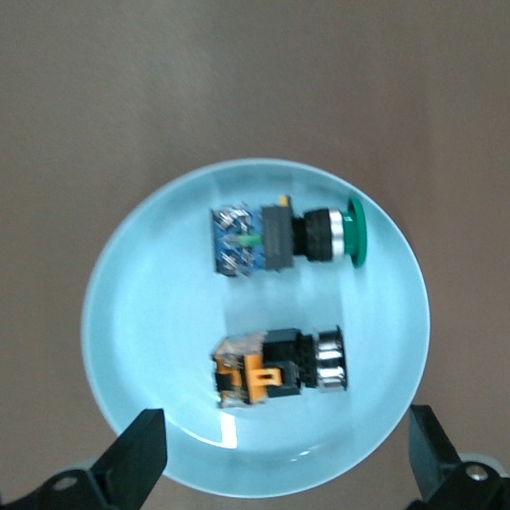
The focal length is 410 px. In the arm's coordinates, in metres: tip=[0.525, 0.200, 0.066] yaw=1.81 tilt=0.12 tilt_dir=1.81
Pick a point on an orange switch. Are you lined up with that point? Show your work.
Orange switch: pixel (274, 368)
Going straight down, the gripper lands at: (285, 378)
Error right in the picture ≈ -0.006 m
Error up in the picture ≈ 0.005 m
Picture right, in the arm's axes = (cos(yaw), sin(yaw)) = (cos(1.81), sin(1.81)) = (-0.237, 0.972)
Picture up, in the arm's axes = (-sin(yaw), cos(yaw)) = (-0.972, -0.237)
Move = error right * picture right + error up * picture up = -0.006 * (-0.237, 0.972) + 0.005 * (-0.972, -0.237) = (-0.003, -0.007) m
Goal = tip + move = (0.525, 0.200) + (-0.003, -0.007) = (0.522, 0.193) m
Length of the move = sqrt((-0.003)^2 + (-0.007)^2) = 0.008 m
Lined up (within 0.02 m)? 0.008 < 0.02, so yes
